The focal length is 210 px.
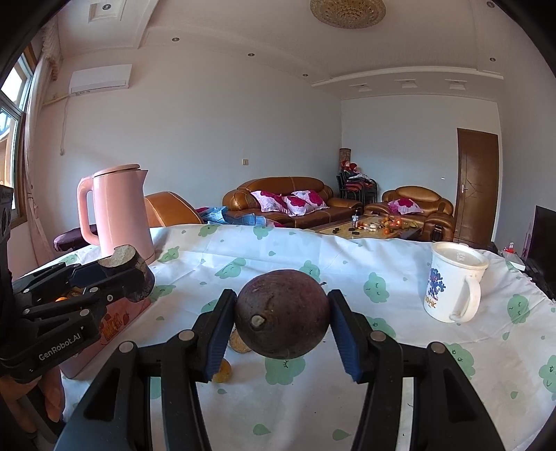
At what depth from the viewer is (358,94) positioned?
137.65 inches

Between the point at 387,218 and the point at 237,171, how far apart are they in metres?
2.057

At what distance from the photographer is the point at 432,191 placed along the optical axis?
2924mm

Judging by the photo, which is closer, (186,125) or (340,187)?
(186,125)

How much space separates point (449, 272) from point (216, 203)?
2.804m

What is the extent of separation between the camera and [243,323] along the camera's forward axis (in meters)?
0.095

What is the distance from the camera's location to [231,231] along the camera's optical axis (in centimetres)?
46.4

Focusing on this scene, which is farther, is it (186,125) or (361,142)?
(361,142)

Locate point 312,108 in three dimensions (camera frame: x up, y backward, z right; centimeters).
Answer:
(251.7, -353.6, 61.0)

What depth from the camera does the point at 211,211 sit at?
5.011ft

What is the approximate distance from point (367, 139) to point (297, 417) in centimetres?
470.8

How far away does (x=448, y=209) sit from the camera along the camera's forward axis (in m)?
2.660

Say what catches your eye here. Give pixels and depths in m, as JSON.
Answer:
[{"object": "white mug", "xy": [451, 284], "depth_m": 0.207}, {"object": "whole purple passion fruit", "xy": [282, 318], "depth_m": 0.088}]

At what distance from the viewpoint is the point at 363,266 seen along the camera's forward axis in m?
0.354

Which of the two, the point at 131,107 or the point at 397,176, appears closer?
the point at 131,107

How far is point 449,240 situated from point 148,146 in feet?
13.363

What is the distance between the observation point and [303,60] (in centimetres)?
249.3

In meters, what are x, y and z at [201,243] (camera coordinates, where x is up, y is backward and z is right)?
(-0.010, -0.456, -0.177)
